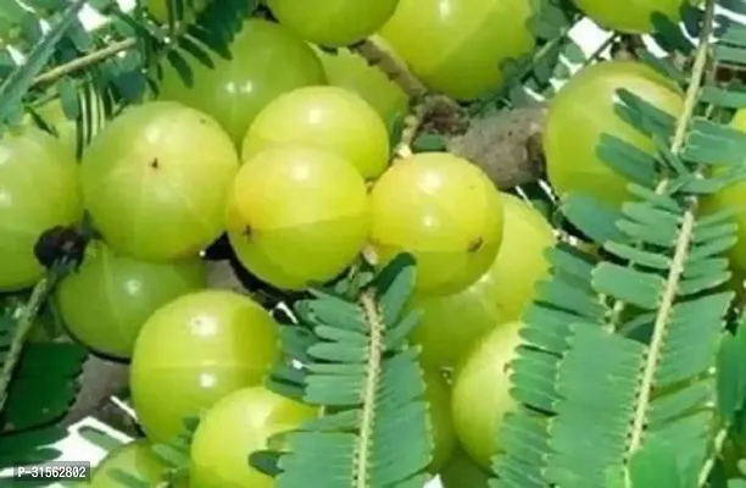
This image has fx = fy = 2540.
The green leaf located at <356, 391>: how wide? (Unit: m) A rough figure will do.
0.03
What's the depth of the green leaf located at <356, 391> in this frame? (Unit: m) A rough figure will do.
0.49
